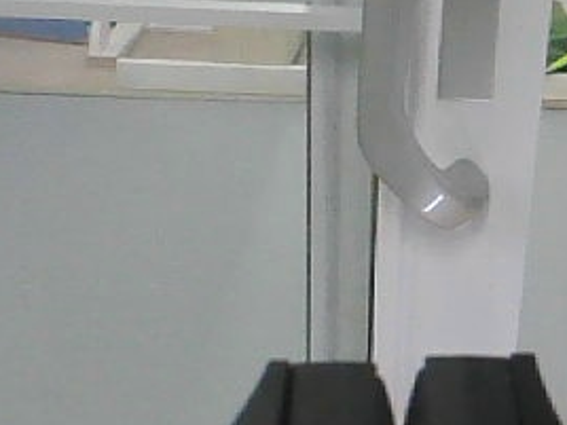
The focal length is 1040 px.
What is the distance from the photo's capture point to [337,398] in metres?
0.105

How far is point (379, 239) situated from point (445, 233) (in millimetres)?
35

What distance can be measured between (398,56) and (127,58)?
0.479ft

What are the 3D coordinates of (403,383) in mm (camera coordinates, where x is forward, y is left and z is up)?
(610, -69, -100)

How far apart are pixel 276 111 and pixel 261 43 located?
0.119 feet

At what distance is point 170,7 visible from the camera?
0.505 m

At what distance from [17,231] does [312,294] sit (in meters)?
0.164

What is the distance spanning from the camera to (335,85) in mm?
511

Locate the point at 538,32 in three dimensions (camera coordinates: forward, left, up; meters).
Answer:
(0.491, -0.122, 0.086)

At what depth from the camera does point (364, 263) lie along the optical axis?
559 mm

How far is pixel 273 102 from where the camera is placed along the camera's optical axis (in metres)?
0.525

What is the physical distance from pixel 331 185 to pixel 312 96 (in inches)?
1.99

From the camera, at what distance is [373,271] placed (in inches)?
22.12

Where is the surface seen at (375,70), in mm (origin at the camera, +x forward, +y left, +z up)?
(455, -40, 62)

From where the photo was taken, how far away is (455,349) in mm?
575

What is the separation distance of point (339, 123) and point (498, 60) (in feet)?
0.277

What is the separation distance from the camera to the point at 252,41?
0.510m

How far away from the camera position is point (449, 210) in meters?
0.502
